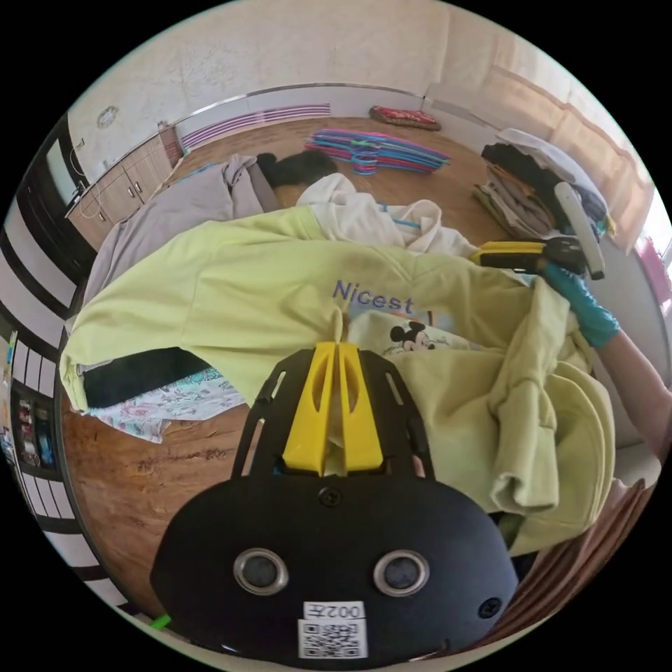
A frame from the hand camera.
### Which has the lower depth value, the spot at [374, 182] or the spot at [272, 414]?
The spot at [272, 414].

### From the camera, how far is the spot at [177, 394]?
27.1 cm.

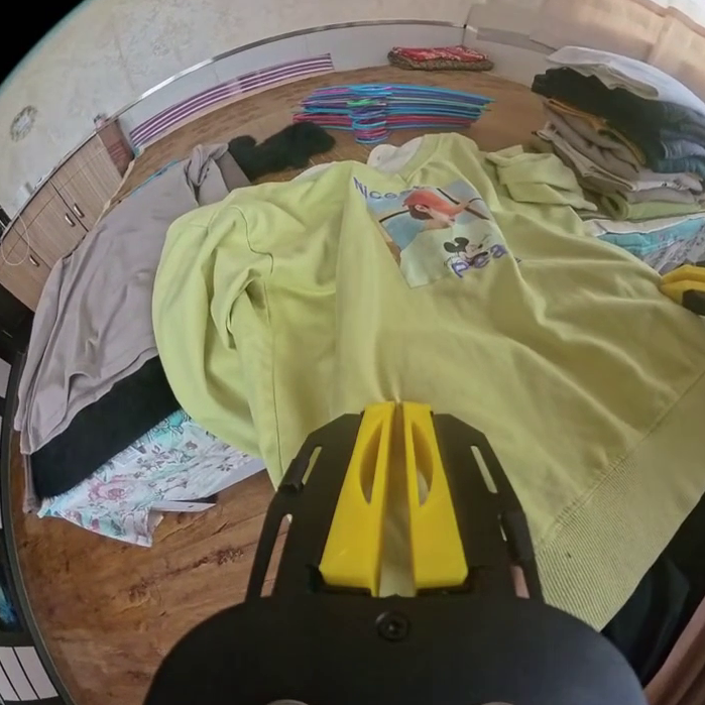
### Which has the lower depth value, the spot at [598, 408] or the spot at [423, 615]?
The spot at [423, 615].

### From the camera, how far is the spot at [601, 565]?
8.2 cm.

